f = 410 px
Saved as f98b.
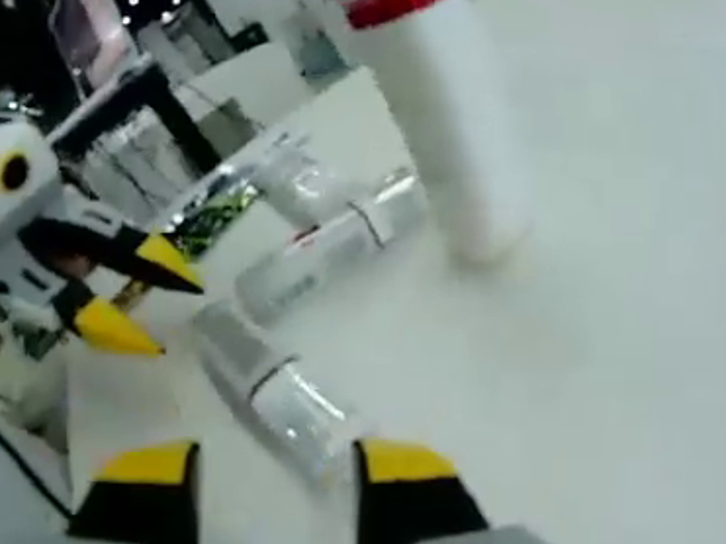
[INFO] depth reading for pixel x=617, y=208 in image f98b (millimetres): 180
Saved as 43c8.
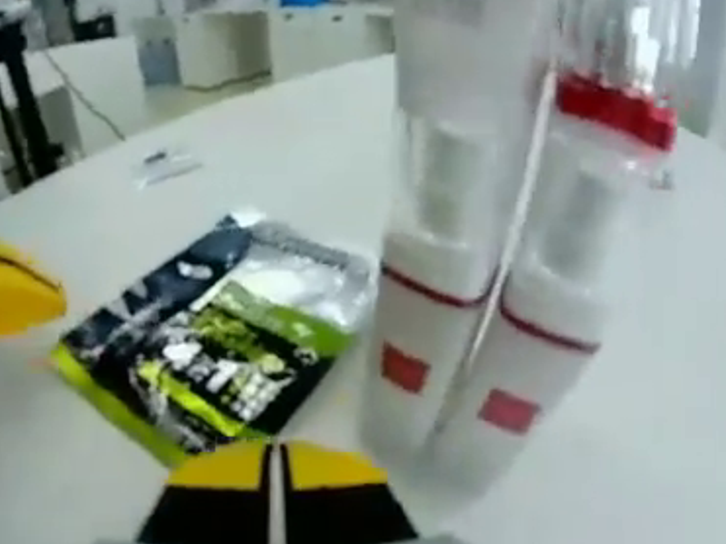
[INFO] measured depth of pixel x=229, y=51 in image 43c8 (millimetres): 2926
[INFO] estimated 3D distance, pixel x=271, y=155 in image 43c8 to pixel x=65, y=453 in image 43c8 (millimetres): 298
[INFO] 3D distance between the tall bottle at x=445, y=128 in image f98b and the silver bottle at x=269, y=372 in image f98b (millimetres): 118
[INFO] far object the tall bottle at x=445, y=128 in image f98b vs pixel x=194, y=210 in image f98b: pixel x=194, y=210 in image f98b
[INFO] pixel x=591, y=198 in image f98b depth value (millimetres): 192
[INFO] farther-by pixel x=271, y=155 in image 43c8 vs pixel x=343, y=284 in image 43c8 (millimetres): 136
